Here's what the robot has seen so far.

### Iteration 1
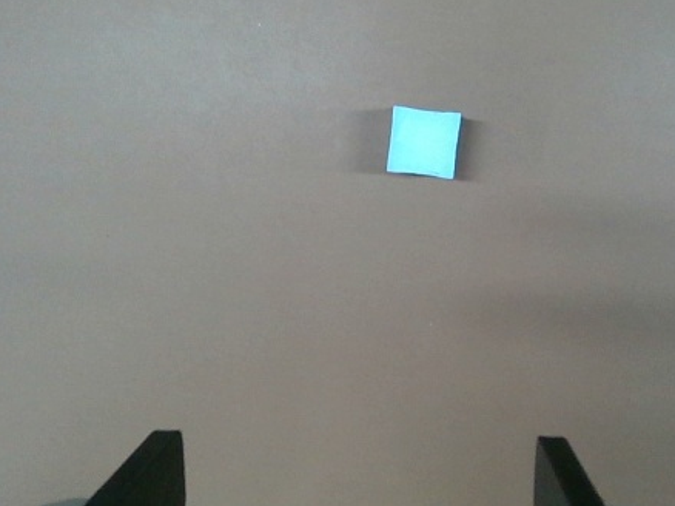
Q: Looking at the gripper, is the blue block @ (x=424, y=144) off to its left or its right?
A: Right
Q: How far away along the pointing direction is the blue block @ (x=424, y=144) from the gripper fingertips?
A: About 38.6 cm

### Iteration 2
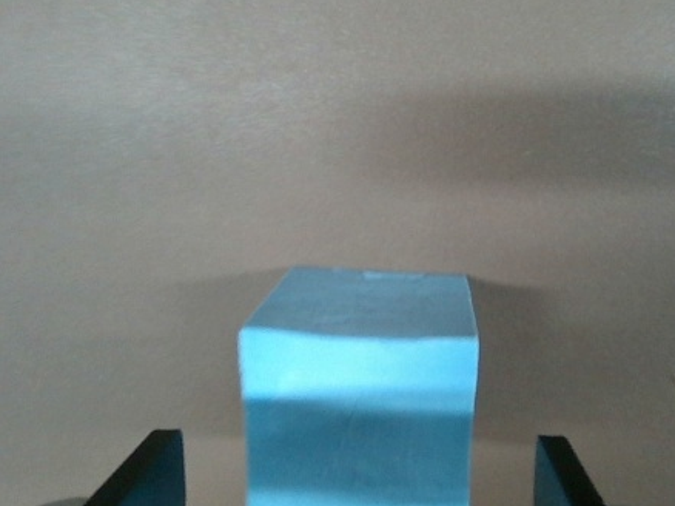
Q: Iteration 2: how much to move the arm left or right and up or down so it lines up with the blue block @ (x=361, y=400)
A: Right by 0.1 cm; up by 2.6 cm
